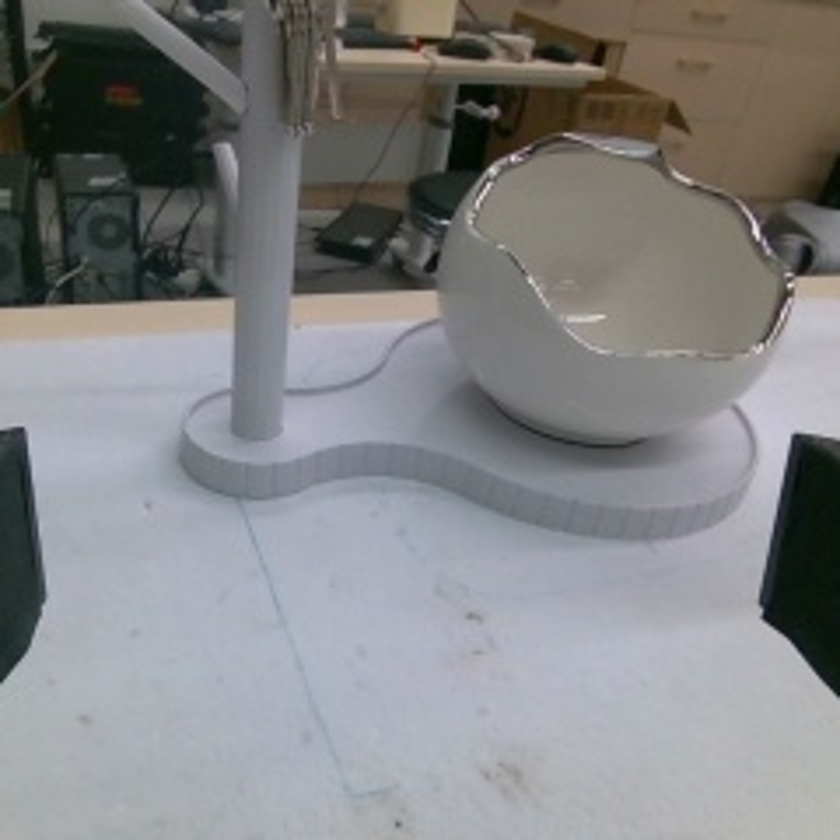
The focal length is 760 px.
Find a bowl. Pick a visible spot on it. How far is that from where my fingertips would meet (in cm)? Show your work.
Where the fingertips would meet: pixel (390, 470), depth ≈ 11.4 cm
Bowl: pixel (617, 285), depth ≈ 35.6 cm
Forward = object depth − fingertip depth = 35.6 − 11.4 = 24.2 cm
Right of the fingertips ≈ 12.7 cm
Down from the fingertips ≈ -7.1 cm
Total distance = √(forward² + right² + down²) = √(24.2² + 12.7² + (-7.1)²) = 28.2 cm
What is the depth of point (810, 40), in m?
2.72
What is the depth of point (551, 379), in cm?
27.6
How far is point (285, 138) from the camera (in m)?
0.24
